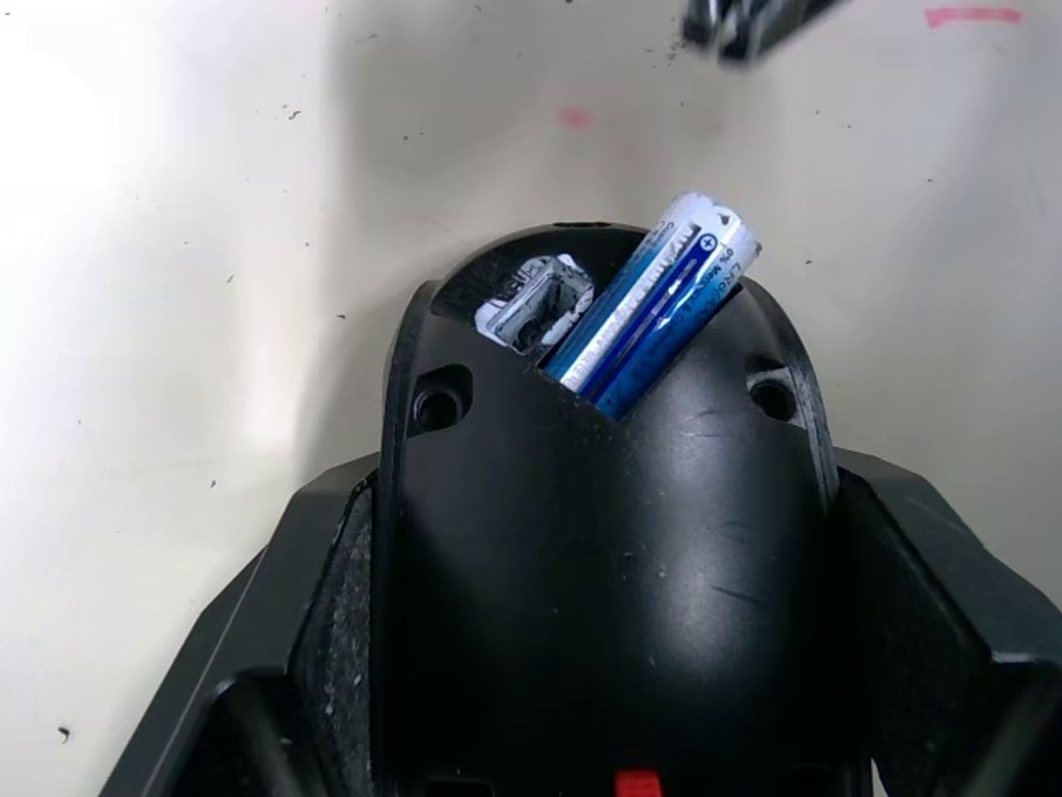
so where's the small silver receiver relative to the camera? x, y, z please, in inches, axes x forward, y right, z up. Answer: (3.4, 0.0, 0.5)
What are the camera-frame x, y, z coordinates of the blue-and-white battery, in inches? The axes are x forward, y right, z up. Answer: (3.2, 0.6, 0.5)
